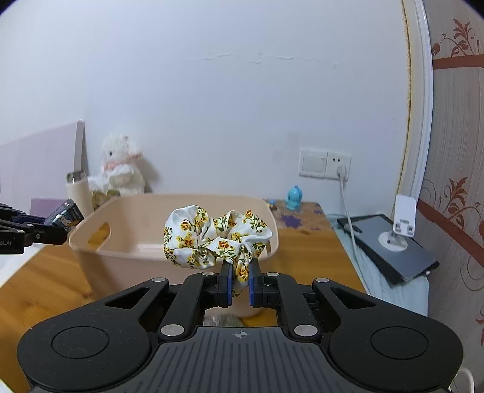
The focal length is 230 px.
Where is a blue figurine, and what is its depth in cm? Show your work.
Pixel: (293, 198)
Edge pixels: (290, 210), (296, 185)
Size in the image = √((296 − 290)² + (210 − 185)²) = 26 px
Real size ≈ 7.8 cm
Distance = focal length × real size / size in the image = 230 × 7.8 / 26 = 69.0 cm
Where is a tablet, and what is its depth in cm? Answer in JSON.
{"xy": [377, 256], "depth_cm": 52.4}
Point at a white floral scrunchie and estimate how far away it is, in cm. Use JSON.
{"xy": [212, 239], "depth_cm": 14.7}
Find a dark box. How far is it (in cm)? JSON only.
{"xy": [63, 216], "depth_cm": 18.6}
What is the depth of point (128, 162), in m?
0.64
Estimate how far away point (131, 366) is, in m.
0.04
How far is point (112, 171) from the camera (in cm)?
61.2
